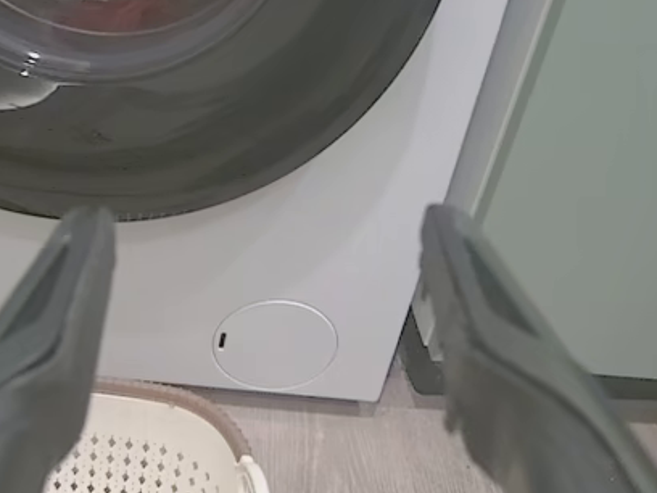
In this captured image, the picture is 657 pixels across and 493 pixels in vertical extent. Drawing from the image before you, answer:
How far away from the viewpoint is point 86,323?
0.094 m

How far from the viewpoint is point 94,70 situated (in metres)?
0.558

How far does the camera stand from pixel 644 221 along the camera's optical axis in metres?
0.687

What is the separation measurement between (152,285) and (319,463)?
0.226 m

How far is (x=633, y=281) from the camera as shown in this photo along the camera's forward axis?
731 mm

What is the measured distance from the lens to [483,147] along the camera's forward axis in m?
0.640

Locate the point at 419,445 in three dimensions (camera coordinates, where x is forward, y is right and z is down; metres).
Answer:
(0.797, 0.086, 0.187)

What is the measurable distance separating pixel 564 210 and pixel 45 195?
0.413 m

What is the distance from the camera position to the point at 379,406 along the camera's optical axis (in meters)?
0.826

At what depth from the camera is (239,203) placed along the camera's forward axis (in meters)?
0.630

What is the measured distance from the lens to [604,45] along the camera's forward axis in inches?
22.72

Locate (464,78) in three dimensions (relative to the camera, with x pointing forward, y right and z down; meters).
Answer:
(0.574, 0.099, -0.124)

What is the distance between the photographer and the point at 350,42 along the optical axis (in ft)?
1.694

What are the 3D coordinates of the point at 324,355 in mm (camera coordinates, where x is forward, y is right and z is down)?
(744, -5, 97)

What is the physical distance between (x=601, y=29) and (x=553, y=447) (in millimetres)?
554

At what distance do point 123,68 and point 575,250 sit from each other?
40.8 cm
